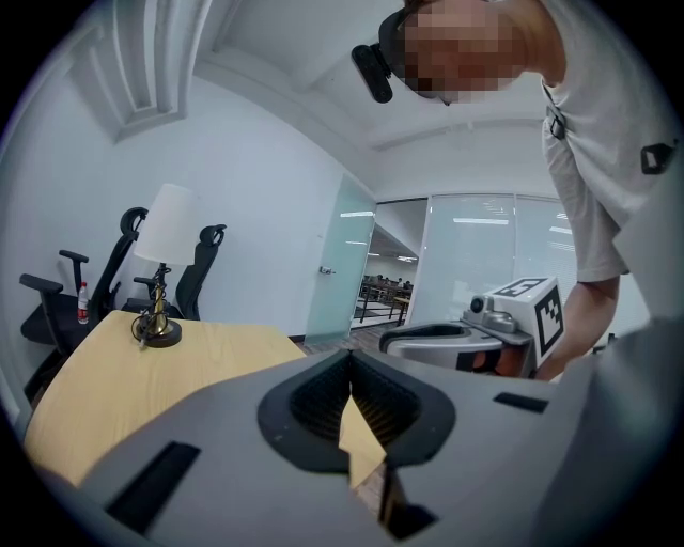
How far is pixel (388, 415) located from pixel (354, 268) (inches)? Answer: 94.4
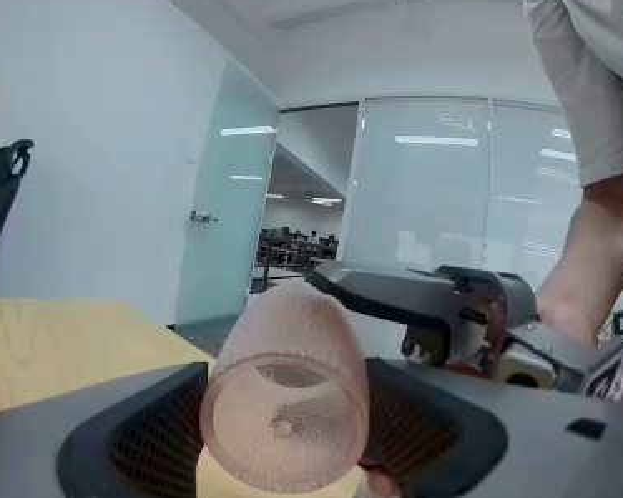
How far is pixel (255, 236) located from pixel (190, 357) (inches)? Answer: 85.8
